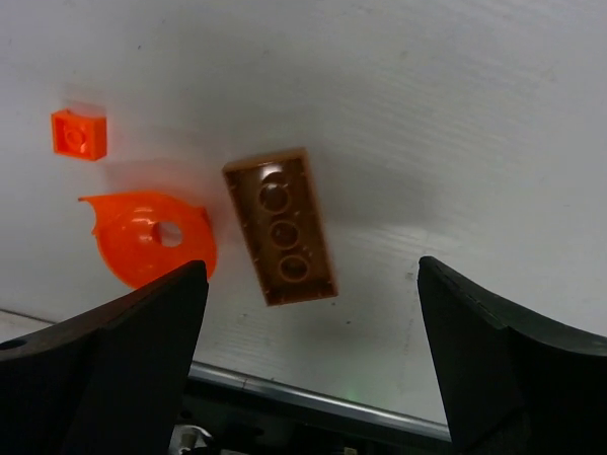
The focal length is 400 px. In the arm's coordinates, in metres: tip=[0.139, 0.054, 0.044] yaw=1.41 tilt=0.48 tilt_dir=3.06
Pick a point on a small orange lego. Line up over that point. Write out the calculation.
Small orange lego: at (77, 135)
Going straight down, the gripper lands at: (315, 245)
Offset right in the picture ≈ -0.090 m
Offset up in the picture ≈ 0.046 m
Picture right, in the arm's axes = (cos(yaw), sin(yaw)) = (cos(1.41), sin(1.41)) = (0.160, 0.987)
Picture up, in the arm's axes = (-sin(yaw), cos(yaw)) = (-0.987, 0.160)
Move = offset right × picture right + offset up × picture up = -0.090 × (0.160, 0.987) + 0.046 × (-0.987, 0.160) = (-0.060, -0.081) m
New position = tip + move = (0.139, 0.054) + (-0.060, -0.081) = (0.079, -0.027) m
Length of the move = √((-0.060)² + (-0.081)²) = 0.101 m
Lined up to begin with (within 0.02 m)? 0.101 ≥ 0.02, so no
